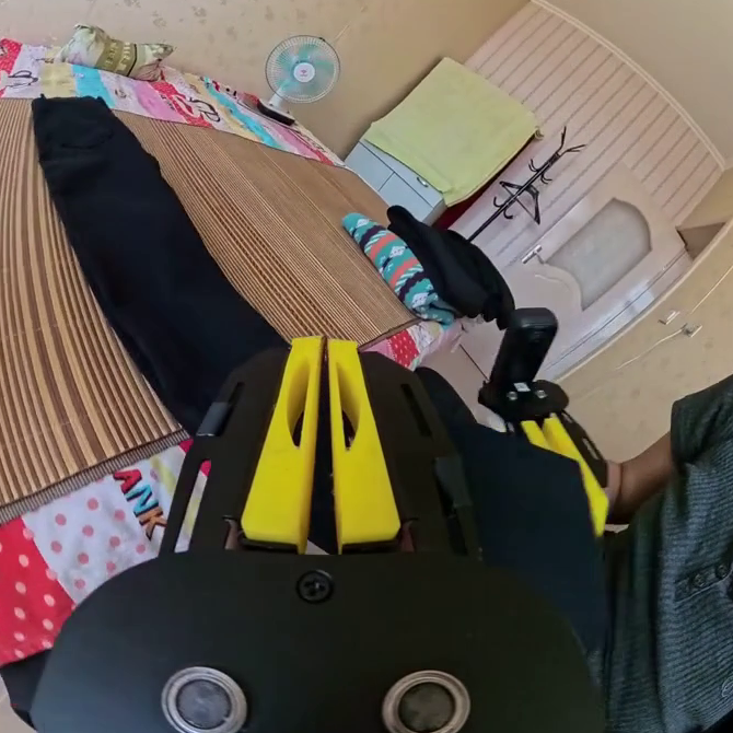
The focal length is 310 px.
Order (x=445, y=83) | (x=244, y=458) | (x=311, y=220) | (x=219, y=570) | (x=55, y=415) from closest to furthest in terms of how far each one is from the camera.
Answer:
(x=219, y=570) → (x=244, y=458) → (x=55, y=415) → (x=311, y=220) → (x=445, y=83)

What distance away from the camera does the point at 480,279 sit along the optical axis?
999 mm

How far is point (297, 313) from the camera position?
497 millimetres

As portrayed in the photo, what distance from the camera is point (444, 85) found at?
65.52 inches

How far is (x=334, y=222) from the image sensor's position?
83.2cm

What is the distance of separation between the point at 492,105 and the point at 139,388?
259.8cm

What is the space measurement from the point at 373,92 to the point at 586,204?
5.897ft

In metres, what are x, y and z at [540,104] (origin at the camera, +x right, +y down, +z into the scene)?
(1.432, -1.961, 1.651)

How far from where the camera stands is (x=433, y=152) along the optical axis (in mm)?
1848

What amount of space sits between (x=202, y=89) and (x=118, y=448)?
60.17 inches

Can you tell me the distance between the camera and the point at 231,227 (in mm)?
513

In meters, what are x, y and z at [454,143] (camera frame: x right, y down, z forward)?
(0.668, -1.545, 1.807)

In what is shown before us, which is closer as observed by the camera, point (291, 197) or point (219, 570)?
point (219, 570)

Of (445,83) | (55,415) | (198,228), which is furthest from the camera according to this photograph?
(445,83)

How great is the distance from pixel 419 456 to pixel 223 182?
75.3 cm

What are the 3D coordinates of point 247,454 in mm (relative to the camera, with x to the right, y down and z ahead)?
(-30, 23, 74)

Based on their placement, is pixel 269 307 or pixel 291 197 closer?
pixel 269 307

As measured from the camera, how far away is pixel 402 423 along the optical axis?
0.089 m

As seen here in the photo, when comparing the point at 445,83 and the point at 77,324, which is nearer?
the point at 77,324

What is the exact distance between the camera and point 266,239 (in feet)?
1.854

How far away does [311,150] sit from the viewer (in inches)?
45.75

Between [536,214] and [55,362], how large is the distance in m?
2.685

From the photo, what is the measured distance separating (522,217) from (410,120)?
3.673ft
